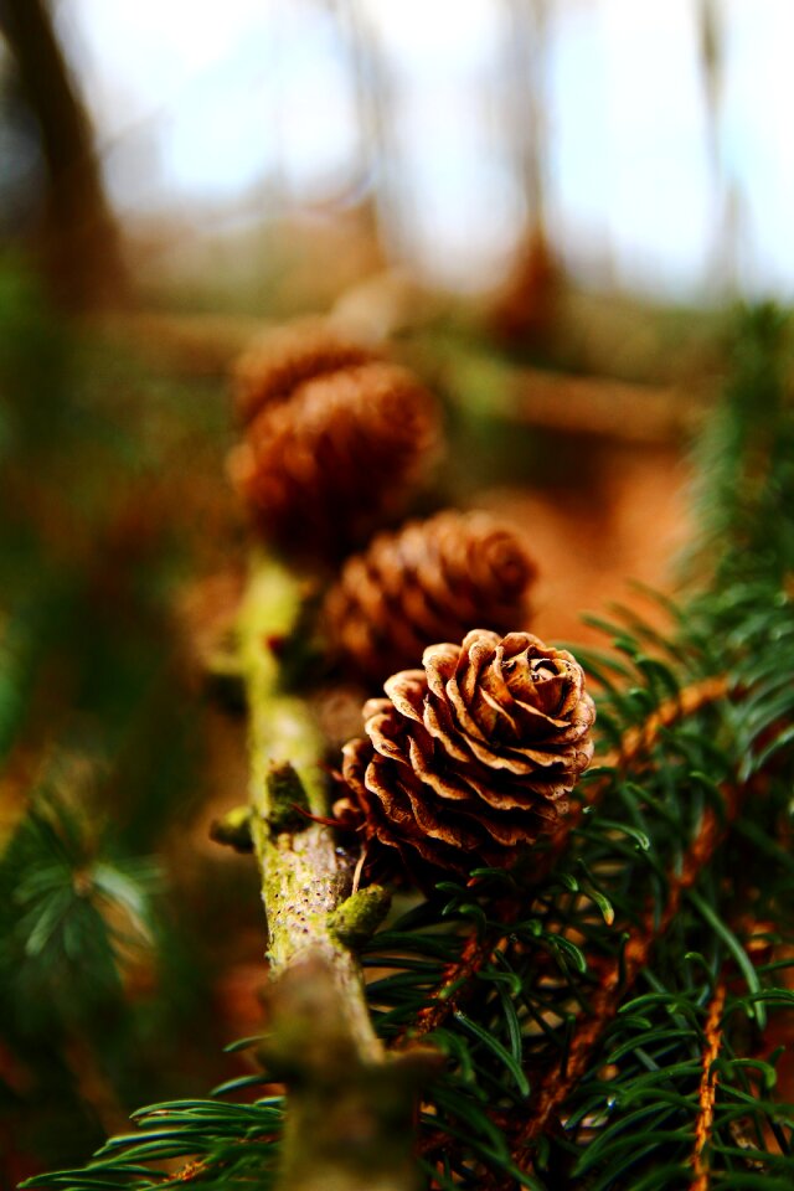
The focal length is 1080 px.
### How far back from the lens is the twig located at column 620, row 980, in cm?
11.8cm

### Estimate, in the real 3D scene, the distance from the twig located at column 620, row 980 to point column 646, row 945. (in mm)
8mm

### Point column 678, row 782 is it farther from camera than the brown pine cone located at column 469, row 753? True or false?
true

